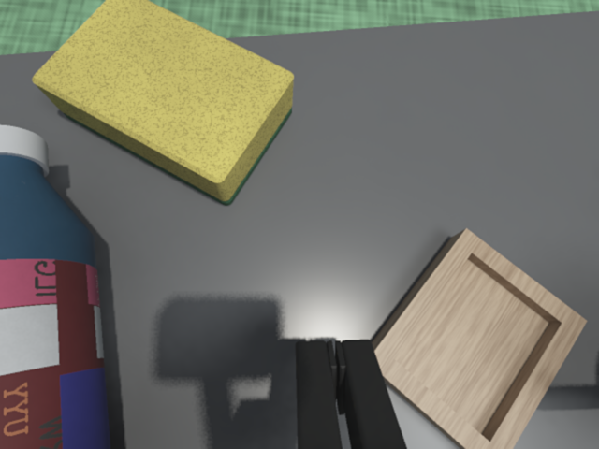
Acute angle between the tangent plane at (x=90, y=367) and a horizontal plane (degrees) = 83
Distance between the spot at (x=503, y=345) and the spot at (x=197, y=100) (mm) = 186
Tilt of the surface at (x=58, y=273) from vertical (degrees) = 28
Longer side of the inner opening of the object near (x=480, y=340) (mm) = 64
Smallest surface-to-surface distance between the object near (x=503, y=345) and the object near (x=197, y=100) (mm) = 100
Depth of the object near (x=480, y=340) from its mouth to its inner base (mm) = 8
